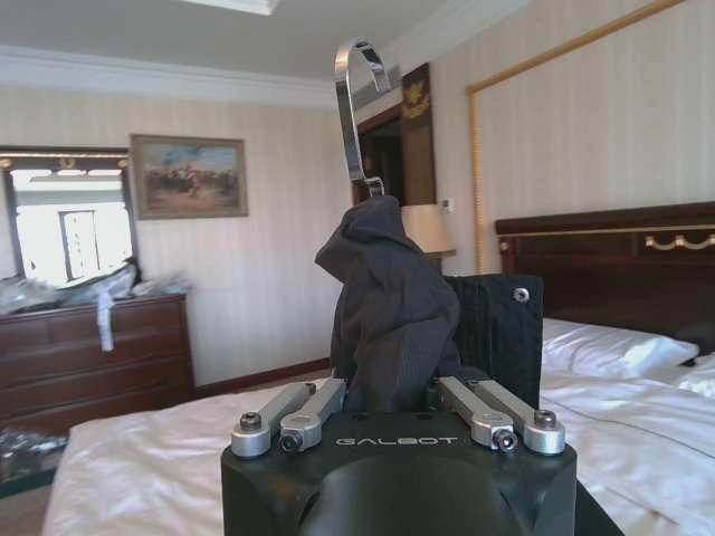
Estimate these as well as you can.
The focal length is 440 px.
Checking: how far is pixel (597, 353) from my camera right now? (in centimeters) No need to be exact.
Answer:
Its depth is about 168 centimetres.
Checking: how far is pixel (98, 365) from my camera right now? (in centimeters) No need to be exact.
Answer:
Its depth is about 268 centimetres.
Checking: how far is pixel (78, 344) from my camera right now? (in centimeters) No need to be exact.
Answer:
Its depth is about 262 centimetres.
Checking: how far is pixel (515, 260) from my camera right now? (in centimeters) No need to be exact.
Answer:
Its depth is about 241 centimetres.
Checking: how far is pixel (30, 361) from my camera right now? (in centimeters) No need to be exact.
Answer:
Its depth is about 251 centimetres.
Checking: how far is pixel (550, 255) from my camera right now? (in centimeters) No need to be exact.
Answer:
Its depth is about 221 centimetres.
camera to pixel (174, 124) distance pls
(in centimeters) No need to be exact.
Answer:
It's roughly 329 centimetres from the lens.
